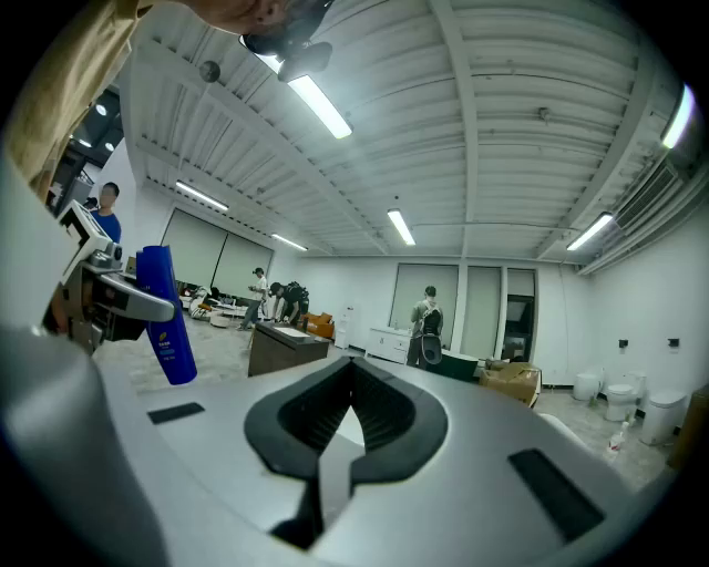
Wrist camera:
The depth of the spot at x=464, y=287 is 3.3 m.
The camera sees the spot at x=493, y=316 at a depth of 3.0 m.
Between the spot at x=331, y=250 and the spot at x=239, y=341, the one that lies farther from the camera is the spot at x=331, y=250.
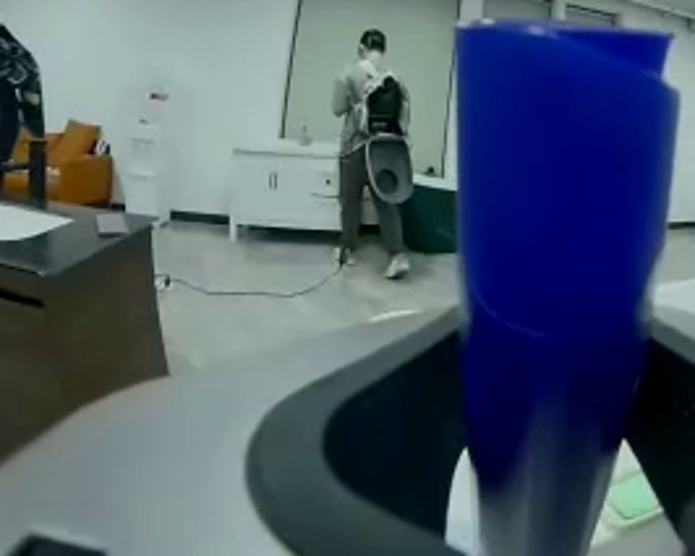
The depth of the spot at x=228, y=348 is 2.0 m.
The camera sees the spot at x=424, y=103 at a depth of 3.5 m.
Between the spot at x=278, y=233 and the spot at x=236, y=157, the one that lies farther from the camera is the spot at x=278, y=233.
